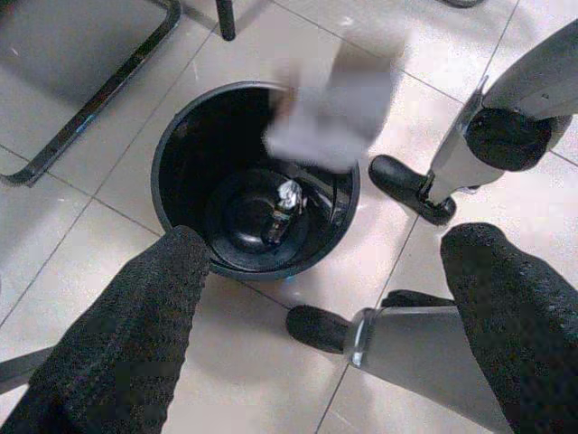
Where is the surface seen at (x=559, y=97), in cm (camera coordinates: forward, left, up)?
(32.4, -23.4, 10.8)

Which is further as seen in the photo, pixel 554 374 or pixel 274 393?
pixel 274 393

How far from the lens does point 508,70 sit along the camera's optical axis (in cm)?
37.3

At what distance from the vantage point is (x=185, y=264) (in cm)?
8.7

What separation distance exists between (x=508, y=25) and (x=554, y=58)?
71.0 cm

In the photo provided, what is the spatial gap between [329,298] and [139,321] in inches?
25.11

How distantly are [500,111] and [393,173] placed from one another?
0.333 m

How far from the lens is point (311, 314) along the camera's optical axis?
642mm

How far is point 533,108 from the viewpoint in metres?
0.355

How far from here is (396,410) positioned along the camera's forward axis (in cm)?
65.2

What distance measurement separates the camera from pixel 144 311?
66mm

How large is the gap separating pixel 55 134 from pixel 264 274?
22.10 inches

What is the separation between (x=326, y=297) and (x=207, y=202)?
11.05 inches

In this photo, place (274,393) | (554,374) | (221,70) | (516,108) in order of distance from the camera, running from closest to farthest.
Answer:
1. (554,374)
2. (516,108)
3. (274,393)
4. (221,70)

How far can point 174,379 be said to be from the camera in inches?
3.21

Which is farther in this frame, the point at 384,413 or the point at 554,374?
the point at 384,413

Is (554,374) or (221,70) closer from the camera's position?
(554,374)

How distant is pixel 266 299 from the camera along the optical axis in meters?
0.671

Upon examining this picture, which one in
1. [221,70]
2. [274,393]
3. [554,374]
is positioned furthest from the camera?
[221,70]

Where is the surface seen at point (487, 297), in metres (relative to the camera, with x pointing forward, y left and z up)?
(0.080, -0.042, -0.017)

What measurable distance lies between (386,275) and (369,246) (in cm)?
6.4

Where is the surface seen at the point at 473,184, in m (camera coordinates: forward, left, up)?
(0.520, -0.253, 0.047)

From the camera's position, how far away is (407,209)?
2.415 feet
